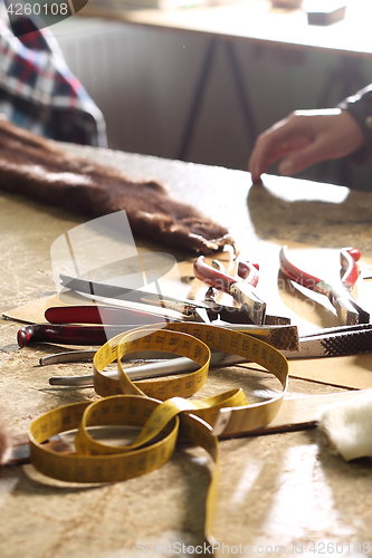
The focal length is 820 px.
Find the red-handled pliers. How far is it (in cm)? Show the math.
Pixel: (332, 290)
Endpoints: (280, 250), (369, 315)
Apparent size = sqrt((369 - 280)^2 + (315 - 250)^2) = 110 px
Physical size ≈ 12.1 cm
Distance from the camera = focal length * physical size / apparent size = 820 * 12.1 / 110 = 90.2 cm
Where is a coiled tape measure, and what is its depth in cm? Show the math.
Pixel: (156, 407)
Endpoints: (31, 461), (284, 356)
Apparent size = sqrt((284 - 31)^2 + (461 - 356)^2) = 274 px
Physical size ≈ 23.5 cm
Distance from the camera = focal length * physical size / apparent size = 820 * 23.5 / 274 = 70.3 cm
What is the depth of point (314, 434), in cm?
70.1
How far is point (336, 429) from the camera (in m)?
0.680
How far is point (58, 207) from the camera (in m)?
1.233
